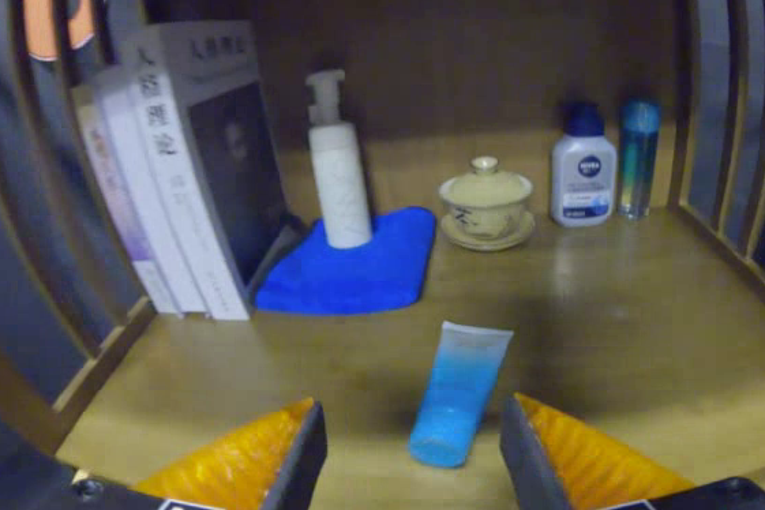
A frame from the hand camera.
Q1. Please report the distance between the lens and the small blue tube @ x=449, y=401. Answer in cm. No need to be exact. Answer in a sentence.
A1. In camera coordinates, the small blue tube @ x=449, y=401 has a depth of 20 centimetres.

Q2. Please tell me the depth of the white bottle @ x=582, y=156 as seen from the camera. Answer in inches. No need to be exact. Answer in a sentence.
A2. The white bottle @ x=582, y=156 sits 14 inches from the camera.

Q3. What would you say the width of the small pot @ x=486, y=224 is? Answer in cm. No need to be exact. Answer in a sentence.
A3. To grasp the small pot @ x=486, y=224, the gripper must open about 7 centimetres.

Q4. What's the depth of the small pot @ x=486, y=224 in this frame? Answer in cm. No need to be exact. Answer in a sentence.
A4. The small pot @ x=486, y=224 appears at a camera distance of 37 centimetres.

